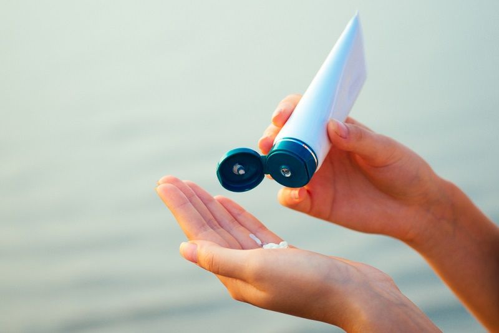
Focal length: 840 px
What's the minimum gripper opening that fits around the teal flip-top cap @ (241, 169)? Round it. Spell it out. three centimetres
Camera distance of the sunscreen tube @ (305, 122)? Round it. Spell it out. fifty-eight centimetres
